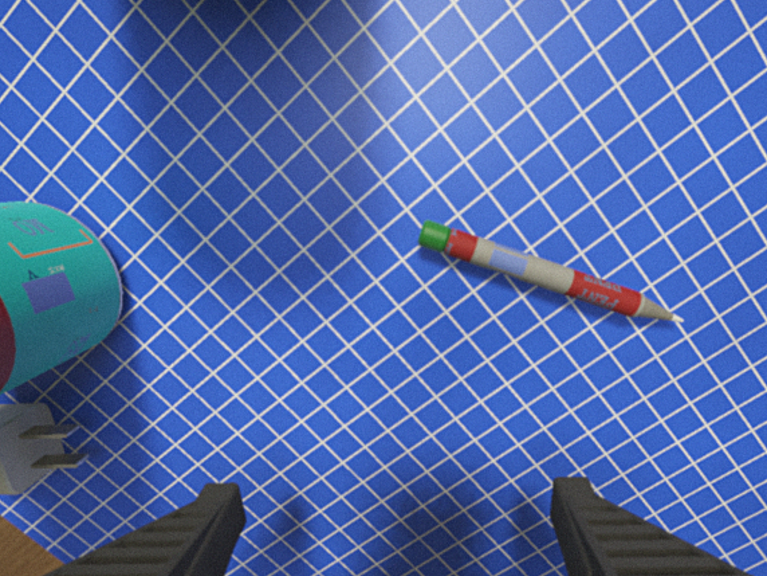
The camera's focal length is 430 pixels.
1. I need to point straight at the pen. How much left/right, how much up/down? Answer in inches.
Right by 1.7 inches, up by 2.0 inches
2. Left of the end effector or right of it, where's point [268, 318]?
Left
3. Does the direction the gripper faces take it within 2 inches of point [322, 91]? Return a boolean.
False
